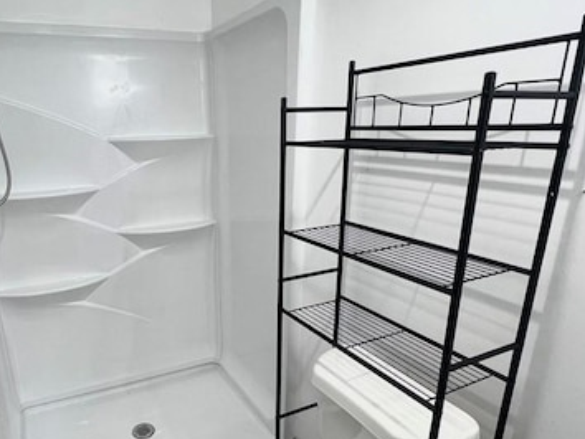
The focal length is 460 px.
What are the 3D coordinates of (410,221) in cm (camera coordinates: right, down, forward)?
(28, 1, 126)

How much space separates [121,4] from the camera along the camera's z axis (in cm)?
188

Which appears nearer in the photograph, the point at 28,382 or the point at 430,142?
the point at 430,142

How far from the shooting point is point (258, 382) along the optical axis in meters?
2.15

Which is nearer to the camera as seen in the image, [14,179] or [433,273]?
[433,273]

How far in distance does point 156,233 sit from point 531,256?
63.0 inches

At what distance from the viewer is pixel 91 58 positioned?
6.22ft

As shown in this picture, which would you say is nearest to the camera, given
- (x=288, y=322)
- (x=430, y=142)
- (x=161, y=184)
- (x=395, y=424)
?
(x=430, y=142)

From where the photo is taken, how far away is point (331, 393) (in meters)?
1.16

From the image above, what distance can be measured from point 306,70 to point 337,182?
1.17 feet

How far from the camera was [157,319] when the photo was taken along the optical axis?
2.29 metres

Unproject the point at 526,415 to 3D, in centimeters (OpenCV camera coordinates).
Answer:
(49, 43, 107)

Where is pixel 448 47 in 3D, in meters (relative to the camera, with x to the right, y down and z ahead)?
(0.32, -0.37, 1.14)

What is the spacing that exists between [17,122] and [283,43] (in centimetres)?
111

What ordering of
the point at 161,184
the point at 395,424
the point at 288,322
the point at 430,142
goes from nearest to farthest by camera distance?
the point at 430,142 → the point at 395,424 → the point at 288,322 → the point at 161,184

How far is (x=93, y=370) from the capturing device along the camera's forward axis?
213cm

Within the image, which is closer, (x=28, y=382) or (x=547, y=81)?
(x=547, y=81)

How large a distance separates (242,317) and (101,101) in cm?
120

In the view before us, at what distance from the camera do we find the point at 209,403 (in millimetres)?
2141

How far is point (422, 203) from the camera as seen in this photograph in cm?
123

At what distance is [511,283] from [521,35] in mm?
484

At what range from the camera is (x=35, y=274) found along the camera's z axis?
192 centimetres

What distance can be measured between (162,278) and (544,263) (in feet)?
5.64
